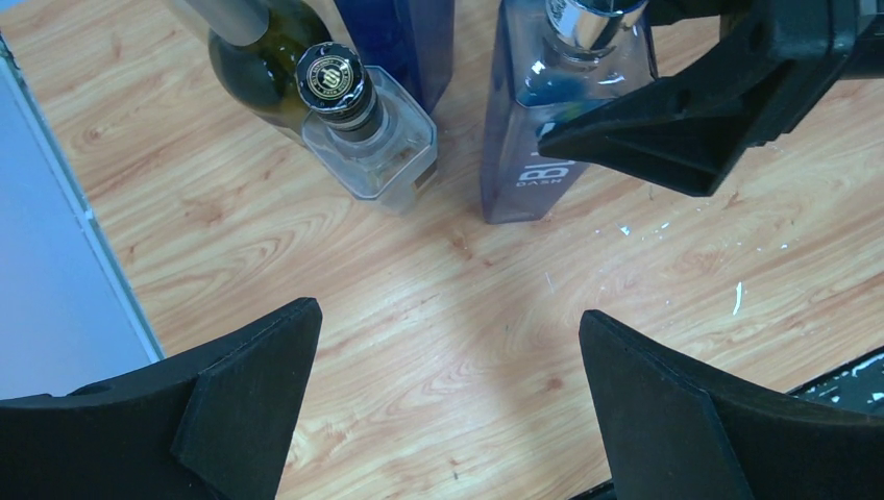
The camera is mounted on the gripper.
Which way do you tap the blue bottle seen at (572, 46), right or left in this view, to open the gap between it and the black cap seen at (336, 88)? right
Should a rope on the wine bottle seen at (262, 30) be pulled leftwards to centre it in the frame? no
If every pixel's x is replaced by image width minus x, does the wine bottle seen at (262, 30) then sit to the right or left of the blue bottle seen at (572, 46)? right
